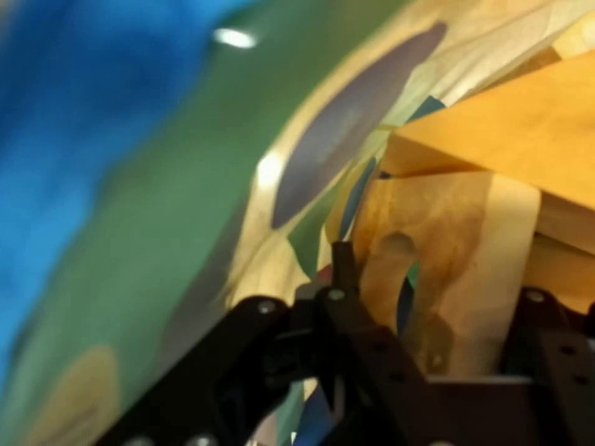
Determine whether the surface at (581,320) is positioned at a distance of less than 5 cm from the camera. Yes or no?
No.
In this photo, does the surface at (476,244) lie less than 20 cm from the point the shot was taken from? Yes or no?
Yes.
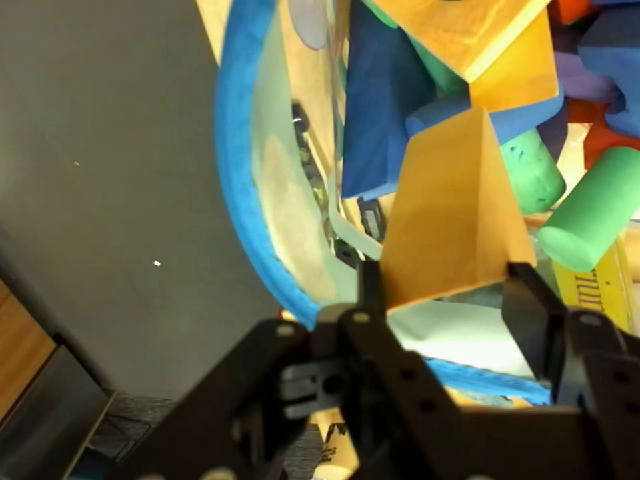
Determine whether the surface at (597,340) is positioned at a distance of less than 8.7 cm from the camera. Yes or no?
No.
In this photo, does the surface at (440,113) lie less than 64 cm from the point the shot was taken from? Yes or no?
Yes.
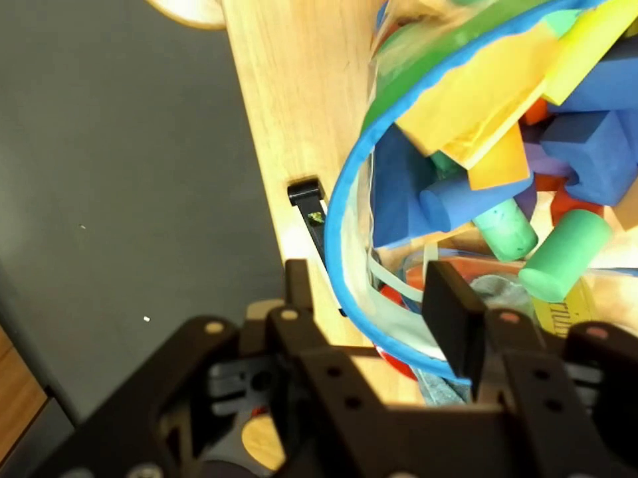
Determine whether the surface at (152,208) is positioned at a distance of less than 300 cm from the camera. Yes or no?
Yes.
In this photo, does the surface at (497,346) lie less than 8 cm from the point the shot was taken from? Yes or no?
No.
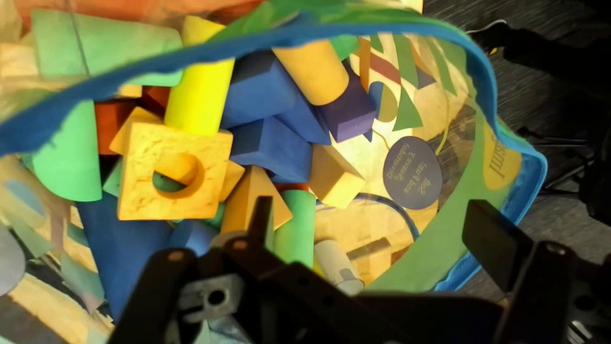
Determine whether the surface at (366,51) is positioned at a distance of less than 20 cm from the camera. Yes or no?
No.
In this photo, does the surface at (590,244) lie less than 270 cm from the point the shot was taken from? Yes or no?
No.
